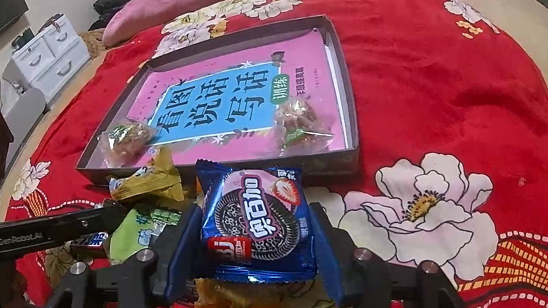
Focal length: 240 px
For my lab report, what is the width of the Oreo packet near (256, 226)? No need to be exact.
0.05 meters
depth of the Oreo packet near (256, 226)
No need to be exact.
0.10 meters
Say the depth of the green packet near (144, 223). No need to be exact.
0.16 meters
